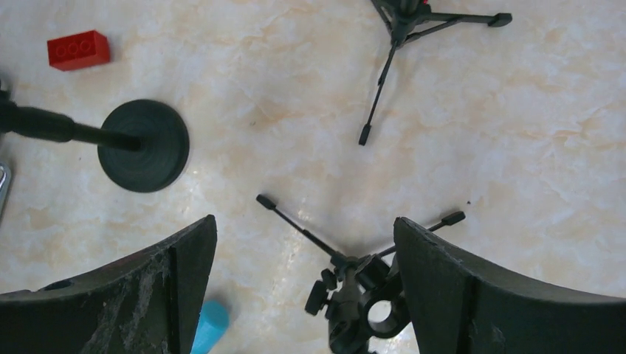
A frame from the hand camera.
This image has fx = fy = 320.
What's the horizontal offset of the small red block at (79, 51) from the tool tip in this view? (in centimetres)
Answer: Left: 27 cm
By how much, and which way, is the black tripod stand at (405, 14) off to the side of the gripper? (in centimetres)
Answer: Right: 8 cm
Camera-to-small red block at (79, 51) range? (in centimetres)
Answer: 37 cm
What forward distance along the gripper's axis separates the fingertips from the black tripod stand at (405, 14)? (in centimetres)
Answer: 21 cm
